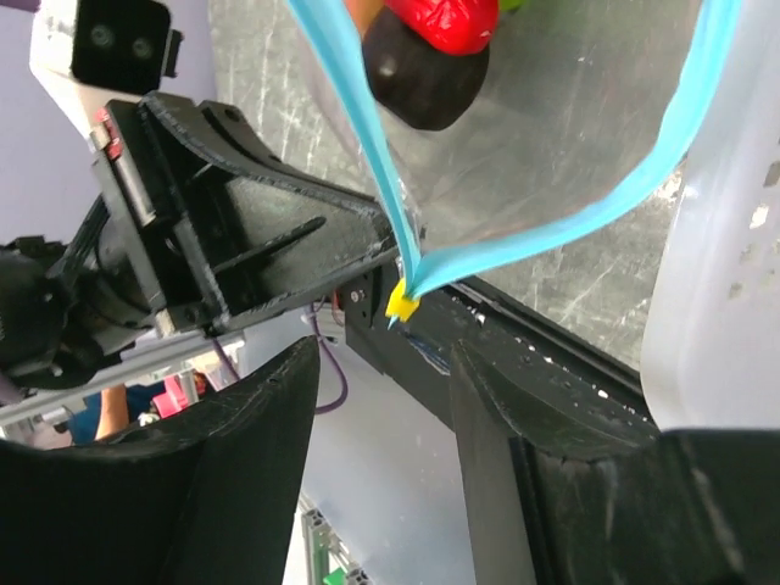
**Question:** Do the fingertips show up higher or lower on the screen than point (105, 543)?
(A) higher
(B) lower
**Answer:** (A) higher

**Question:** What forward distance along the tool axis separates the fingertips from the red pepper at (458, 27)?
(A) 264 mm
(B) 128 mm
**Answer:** (B) 128 mm

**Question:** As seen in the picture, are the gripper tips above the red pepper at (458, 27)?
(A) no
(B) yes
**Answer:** (A) no

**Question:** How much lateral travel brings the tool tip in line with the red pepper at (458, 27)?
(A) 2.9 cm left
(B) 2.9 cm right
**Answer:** (B) 2.9 cm right

